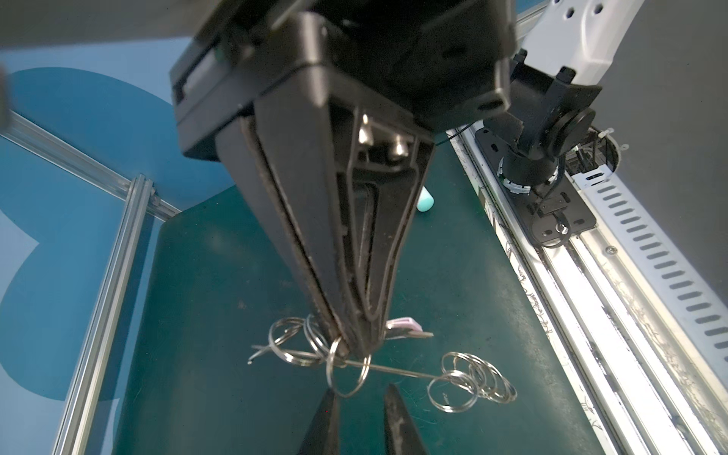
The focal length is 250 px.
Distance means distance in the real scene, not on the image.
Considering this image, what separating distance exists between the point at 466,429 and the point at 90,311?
65.1 cm

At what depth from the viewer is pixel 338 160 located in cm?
7.2

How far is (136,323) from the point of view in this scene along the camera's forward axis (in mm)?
533

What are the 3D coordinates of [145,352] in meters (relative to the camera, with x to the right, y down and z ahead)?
(-0.418, 0.181, 0.502)

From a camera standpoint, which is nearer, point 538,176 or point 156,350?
point 538,176

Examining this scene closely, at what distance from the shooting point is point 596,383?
0.257 meters

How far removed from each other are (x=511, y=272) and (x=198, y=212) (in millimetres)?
654

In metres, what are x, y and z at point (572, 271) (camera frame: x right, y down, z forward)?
(0.252, 0.019, 0.300)

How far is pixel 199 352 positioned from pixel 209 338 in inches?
1.10

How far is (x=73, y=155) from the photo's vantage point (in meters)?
0.502

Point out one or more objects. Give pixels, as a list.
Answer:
- keyring [364, 374]

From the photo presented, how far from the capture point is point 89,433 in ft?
1.284

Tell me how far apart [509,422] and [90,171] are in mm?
823

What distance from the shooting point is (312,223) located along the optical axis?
0.075 metres

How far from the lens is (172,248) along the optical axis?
1.954 feet

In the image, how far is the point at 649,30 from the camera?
38.2 centimetres

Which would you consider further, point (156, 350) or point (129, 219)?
point (129, 219)

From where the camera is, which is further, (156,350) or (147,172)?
(147,172)
